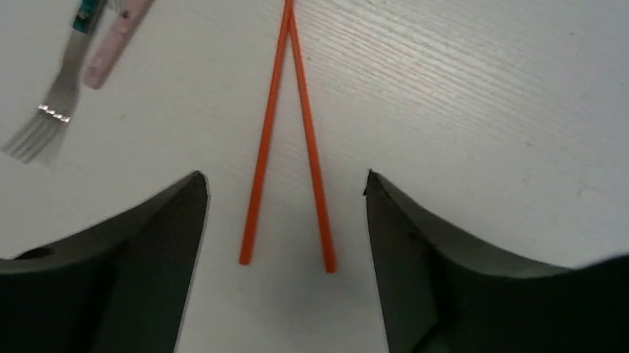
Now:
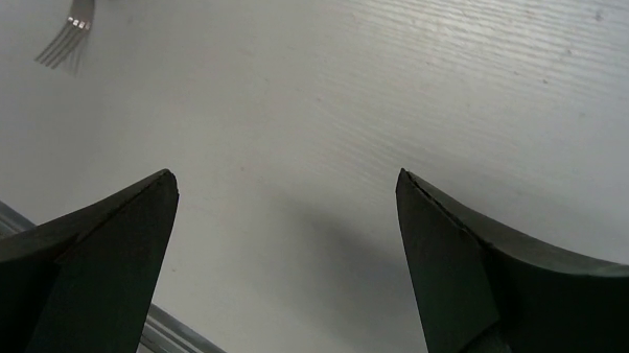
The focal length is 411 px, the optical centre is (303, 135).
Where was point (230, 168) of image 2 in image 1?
[226, 288]
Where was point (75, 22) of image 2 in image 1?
[50, 111]
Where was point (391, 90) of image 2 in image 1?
hidden
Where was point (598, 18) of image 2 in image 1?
[577, 196]
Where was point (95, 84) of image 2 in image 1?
[70, 179]
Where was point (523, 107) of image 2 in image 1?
hidden
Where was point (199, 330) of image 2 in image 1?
out of view
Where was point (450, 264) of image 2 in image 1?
on the gripper
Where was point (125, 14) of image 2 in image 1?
[117, 112]
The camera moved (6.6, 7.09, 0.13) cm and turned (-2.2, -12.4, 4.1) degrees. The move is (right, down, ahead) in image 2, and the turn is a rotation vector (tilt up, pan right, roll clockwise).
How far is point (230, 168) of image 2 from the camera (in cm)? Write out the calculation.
In image 1: (226, 288)
Lens distortion: small
Without the rotation = (226, 288) rotated by (2.2, 12.4, -4.1) degrees = (326, 270)
Disparity in y = 270 - 168 = 102 px
Pixels from centre = 270 - 135 = 135 px
Depth = (focal length * move down - pixels from centre * move ahead) / disparity = (411 * 7.09 - 135 * 0.13) / 102 = (2913.99 - 17.55) / 102 = 2896.44 / 102 = 28.4 cm
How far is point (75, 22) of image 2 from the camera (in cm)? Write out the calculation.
In image 1: (50, 111)
Lens distortion: small
Without the rotation = (50, 111) rotated by (2.2, 12.4, -4.1) degrees = (158, 112)
Disparity in y = 112 - 22 = 90 px
Pixels from centre = 112 - 135 = -23 px
Depth = (focal length * move down - pixels from centre * move ahead) / disparity = (411 * 7.09 - (-23) * 0.13) / 90 = (2913.99 - (-2.99)) / 90 = 2916.98 / 90 = 32.4 cm
